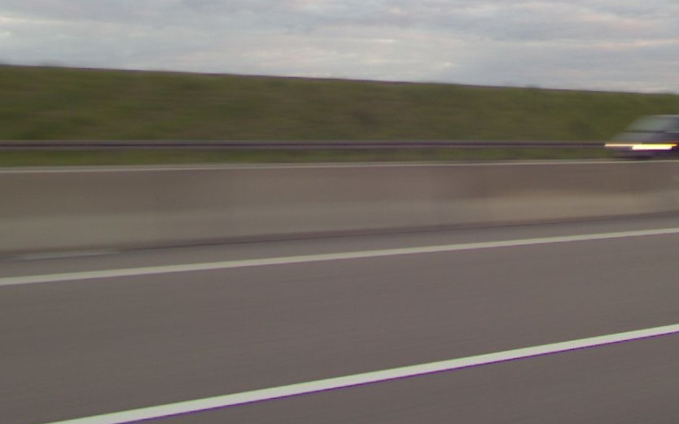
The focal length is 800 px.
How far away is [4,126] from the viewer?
96.2 feet

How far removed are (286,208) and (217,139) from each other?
73.9ft

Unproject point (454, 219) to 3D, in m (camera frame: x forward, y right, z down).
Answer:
(10.44, 1.52, 0.09)

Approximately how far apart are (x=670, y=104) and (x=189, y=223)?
41.5m

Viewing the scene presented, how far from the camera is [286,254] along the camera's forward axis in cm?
868

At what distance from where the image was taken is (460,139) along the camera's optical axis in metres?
36.1

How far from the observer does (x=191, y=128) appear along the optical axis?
1255 inches

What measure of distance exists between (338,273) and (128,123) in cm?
2524

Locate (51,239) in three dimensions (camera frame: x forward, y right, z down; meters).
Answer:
(8.63, -2.89, 0.24)

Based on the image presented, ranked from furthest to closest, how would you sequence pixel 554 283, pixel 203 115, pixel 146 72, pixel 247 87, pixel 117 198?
1. pixel 146 72
2. pixel 247 87
3. pixel 203 115
4. pixel 117 198
5. pixel 554 283

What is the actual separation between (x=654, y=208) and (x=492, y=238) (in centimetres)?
364

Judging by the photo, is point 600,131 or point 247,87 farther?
point 600,131

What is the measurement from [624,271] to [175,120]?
1041 inches

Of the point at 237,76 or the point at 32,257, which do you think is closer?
the point at 32,257

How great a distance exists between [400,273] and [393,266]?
31cm

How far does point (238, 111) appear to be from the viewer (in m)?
33.6

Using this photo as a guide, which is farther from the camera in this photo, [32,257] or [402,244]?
[402,244]

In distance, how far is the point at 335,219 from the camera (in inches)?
388

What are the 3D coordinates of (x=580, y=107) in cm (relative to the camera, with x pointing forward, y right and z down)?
(4167, 1293, -535)

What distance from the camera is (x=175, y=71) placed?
34675 millimetres

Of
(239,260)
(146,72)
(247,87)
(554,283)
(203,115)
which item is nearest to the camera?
(554,283)

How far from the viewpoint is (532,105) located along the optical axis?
40386 mm

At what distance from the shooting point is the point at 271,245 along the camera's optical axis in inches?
360
